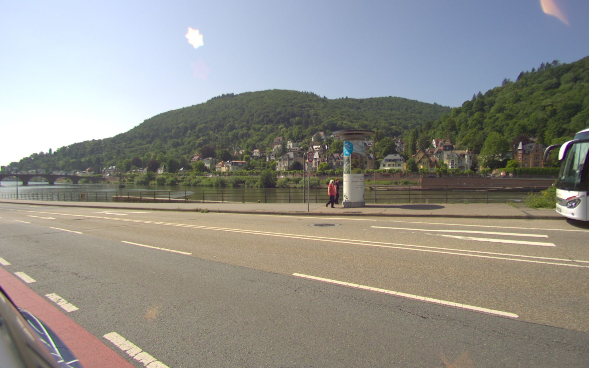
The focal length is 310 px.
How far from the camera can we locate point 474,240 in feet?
26.3

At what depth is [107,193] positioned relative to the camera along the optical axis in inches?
1254

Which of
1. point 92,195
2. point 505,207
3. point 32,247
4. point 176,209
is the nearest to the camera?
point 32,247

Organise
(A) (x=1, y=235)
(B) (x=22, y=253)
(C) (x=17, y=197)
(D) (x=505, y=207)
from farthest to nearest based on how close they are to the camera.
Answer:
(C) (x=17, y=197) > (D) (x=505, y=207) > (A) (x=1, y=235) > (B) (x=22, y=253)

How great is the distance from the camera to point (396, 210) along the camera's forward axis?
15.4 m

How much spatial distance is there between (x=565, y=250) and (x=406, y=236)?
11.2 ft

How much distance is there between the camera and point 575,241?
7.77 metres

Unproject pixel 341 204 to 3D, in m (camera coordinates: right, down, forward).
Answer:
(3.24, 1.31, 19.33)

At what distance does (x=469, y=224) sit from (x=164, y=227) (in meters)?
11.5

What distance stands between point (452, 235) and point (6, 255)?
448 inches

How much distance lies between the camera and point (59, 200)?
38331 millimetres

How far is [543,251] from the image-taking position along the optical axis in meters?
6.62

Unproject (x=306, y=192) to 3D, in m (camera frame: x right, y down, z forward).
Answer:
(1.18, 0.62, 21.08)

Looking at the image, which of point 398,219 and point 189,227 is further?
point 398,219

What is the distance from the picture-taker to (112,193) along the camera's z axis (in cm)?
3151

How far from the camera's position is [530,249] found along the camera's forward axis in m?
6.80

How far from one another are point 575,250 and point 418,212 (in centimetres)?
784

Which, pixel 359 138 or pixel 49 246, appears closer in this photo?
pixel 49 246

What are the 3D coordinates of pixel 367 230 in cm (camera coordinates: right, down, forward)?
(260, 153, 1019)

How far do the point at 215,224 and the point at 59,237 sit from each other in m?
5.18

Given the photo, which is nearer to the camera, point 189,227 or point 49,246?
point 49,246

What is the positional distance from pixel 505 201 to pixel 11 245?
68.5ft

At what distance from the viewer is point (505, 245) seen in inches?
289
